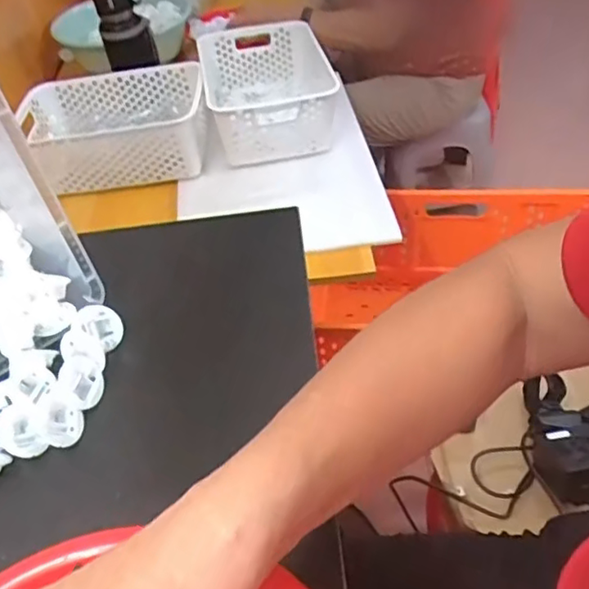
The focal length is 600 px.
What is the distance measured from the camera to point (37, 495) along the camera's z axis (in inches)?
14.37

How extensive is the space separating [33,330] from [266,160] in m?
0.67

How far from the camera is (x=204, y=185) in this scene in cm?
95.9

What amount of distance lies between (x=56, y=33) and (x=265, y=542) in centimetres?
135.8

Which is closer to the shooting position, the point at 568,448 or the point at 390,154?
the point at 568,448

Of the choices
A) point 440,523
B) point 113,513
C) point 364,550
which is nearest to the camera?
point 113,513

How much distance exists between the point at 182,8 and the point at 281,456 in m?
1.28

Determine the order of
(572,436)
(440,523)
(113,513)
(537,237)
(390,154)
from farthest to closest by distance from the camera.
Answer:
(390,154) → (572,436) → (440,523) → (113,513) → (537,237)

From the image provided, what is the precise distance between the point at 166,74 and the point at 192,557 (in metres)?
0.98

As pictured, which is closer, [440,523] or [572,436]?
[440,523]

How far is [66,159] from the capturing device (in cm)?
94.5

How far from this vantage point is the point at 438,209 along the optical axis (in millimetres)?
1318

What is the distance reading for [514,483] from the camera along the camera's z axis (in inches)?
28.84

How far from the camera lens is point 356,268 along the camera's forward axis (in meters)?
0.81

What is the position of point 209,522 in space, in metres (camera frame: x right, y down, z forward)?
(-0.028, 0.076, 0.200)

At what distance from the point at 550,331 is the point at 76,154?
831mm

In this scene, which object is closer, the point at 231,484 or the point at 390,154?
the point at 231,484

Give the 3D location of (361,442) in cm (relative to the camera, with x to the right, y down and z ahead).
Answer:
(2.6, 5.8, 23.7)

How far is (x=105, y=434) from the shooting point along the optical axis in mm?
374

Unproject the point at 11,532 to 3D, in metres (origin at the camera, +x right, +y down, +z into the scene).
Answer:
(-0.173, 0.146, 0.368)

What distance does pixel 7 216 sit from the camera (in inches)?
18.29

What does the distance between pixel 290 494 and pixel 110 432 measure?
20.3 centimetres

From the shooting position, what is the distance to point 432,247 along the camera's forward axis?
1.37 metres
